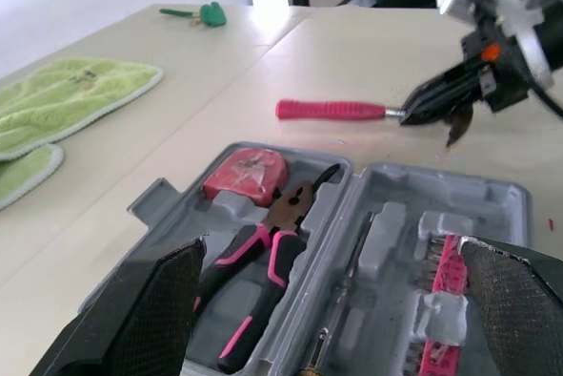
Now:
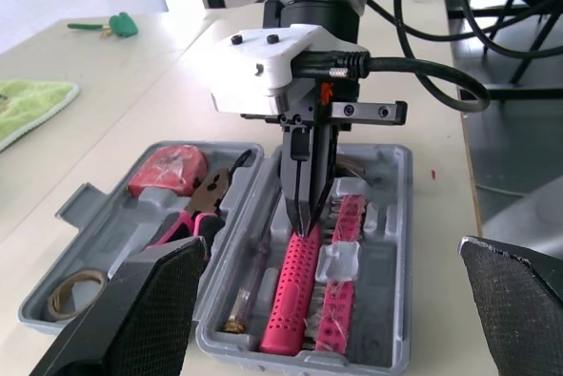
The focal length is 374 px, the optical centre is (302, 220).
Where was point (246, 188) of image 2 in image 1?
[332, 208]
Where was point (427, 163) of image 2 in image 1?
[544, 210]
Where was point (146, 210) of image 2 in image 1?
[219, 216]
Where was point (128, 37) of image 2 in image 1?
[216, 27]
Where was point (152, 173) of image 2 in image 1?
[230, 175]
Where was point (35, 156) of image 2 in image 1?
[113, 138]
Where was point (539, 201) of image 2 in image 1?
out of view
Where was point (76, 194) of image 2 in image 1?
[150, 189]
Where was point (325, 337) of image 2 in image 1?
out of view
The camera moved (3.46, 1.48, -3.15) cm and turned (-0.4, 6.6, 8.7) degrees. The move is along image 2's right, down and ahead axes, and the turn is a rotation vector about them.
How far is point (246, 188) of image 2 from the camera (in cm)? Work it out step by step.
Same point in image 1: (332, 208)
Lens distortion: small
Without the rotation = (332, 208) rotated by (0.4, -6.6, -8.7) degrees = (287, 204)
Disparity in x = 287 − 246 = 41 px
Pixels from centre = 287 − 302 = -15 px
Depth = (focal length × move right − pixels from centre × move ahead) ÷ disparity = (374 × 3.46 − (-15) × (-3.15)) ÷ 41 = (1294.04 − 47.25) ÷ 41 = 1246.79 ÷ 41 = 30.4 cm
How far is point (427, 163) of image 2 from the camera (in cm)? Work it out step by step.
Same point in image 1: (544, 210)
Lens distortion: small
Without the rotation = (544, 210) rotated by (0.4, -6.6, -8.7) degrees = (483, 177)
Disparity in x = 483 − 427 = 56 px
Pixels from centre = 483 − 302 = 181 px
Depth = (focal length × move right − pixels from centre × move ahead) ÷ disparity = (374 × 3.46 − 181 × (-3.15)) ÷ 56 = (1294.04 − (-570.15)) ÷ 56 = 1864.19 ÷ 56 = 33.3 cm
